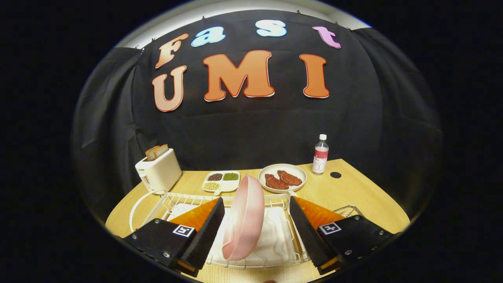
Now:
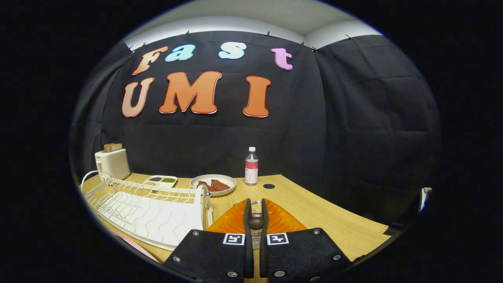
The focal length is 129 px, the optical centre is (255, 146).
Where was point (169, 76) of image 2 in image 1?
[206, 60]
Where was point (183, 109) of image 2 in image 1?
[234, 94]
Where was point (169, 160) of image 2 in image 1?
[226, 151]
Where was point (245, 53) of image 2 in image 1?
[287, 30]
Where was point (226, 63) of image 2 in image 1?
[272, 41]
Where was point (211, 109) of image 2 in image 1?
[268, 91]
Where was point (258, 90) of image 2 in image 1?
[315, 69]
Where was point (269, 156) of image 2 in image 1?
[331, 139]
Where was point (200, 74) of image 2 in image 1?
[244, 55]
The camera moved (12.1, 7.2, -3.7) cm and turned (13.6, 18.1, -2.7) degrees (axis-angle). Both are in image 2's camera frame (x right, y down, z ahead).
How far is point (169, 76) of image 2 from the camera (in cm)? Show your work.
Same point in image 1: (206, 60)
Lens distortion: too large to triangulate
Depth ~ 52.7 cm
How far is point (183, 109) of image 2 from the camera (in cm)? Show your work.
Same point in image 1: (234, 94)
Lens distortion: too large to triangulate
Depth ~ 58.6 cm
